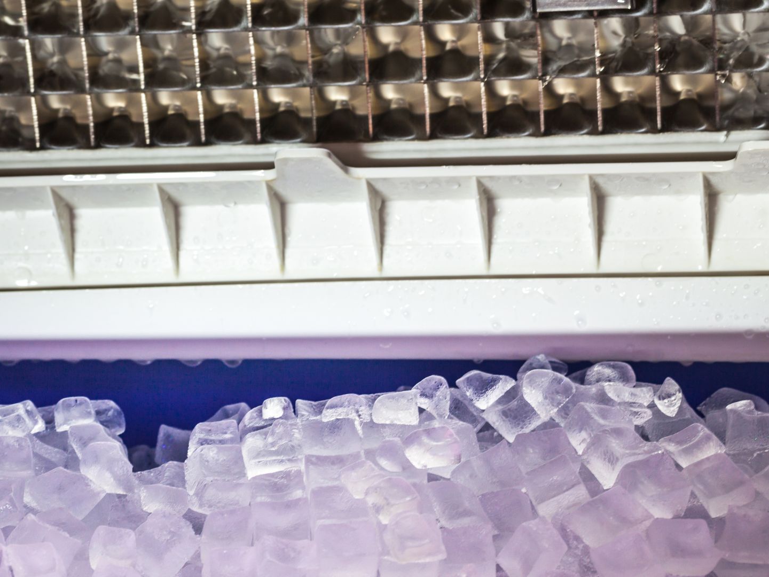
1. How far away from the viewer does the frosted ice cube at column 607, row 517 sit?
About 32.6 centimeters
